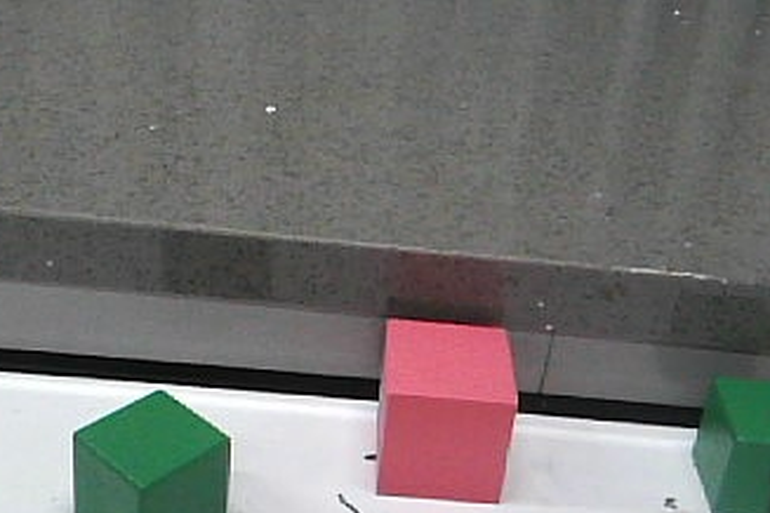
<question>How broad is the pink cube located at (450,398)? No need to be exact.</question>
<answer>6 cm.</answer>
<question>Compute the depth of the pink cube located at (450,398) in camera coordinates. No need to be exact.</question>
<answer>52 cm.</answer>
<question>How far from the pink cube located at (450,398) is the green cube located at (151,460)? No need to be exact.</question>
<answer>13 cm.</answer>
